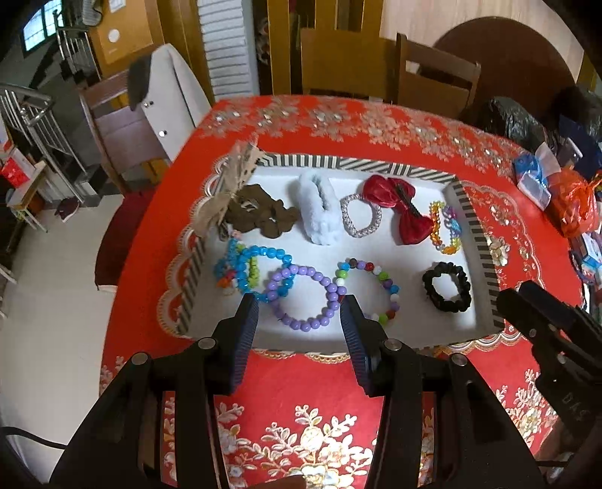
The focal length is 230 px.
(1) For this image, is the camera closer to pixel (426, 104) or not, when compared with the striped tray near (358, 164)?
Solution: Nope.
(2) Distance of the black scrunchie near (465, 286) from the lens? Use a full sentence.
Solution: Relative to the camera, the black scrunchie near (465, 286) sits at a depth of 21.5cm.
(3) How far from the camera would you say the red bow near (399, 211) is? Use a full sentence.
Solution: The distance from the camera to the red bow near (399, 211) is 26.9cm.
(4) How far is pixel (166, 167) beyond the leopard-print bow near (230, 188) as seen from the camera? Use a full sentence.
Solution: Pixel (166, 167) is more remote from the camera than the leopard-print bow near (230, 188) by 86.7cm.
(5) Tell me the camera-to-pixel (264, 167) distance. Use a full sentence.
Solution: From where the picture was taken, pixel (264, 167) is about 29.5cm away.
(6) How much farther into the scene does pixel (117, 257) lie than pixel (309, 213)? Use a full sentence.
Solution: How much farther pixel (117, 257) is than pixel (309, 213) from the camera: 37.0cm.
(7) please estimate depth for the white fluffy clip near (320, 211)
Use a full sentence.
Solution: The distance between the lens and the white fluffy clip near (320, 211) is 21.9cm.
